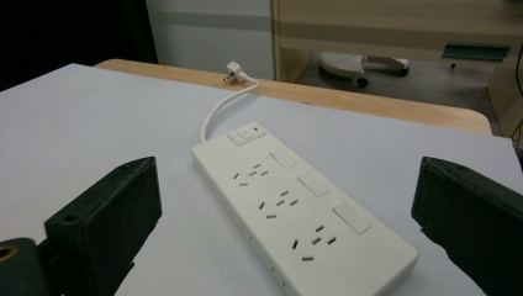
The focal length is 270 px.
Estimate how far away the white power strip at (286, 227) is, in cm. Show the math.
True span: about 8.8 cm
Edge pixels: (261, 259), (326, 179)
Apparent span = sqrt((326 - 261)^2 + (259 - 179)^2) = 103 px
Distance from the camera = focal length * true span / apparent span = 270 * 8.8 / 103 = 23.1 cm
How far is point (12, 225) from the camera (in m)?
0.255
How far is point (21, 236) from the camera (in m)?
0.242
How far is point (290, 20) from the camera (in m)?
1.387
